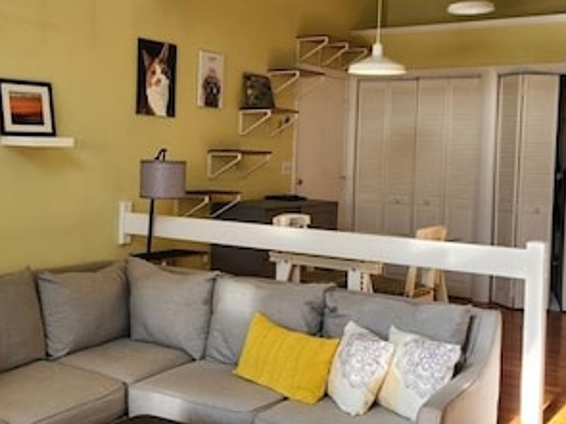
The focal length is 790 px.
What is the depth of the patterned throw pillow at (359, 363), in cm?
329.7
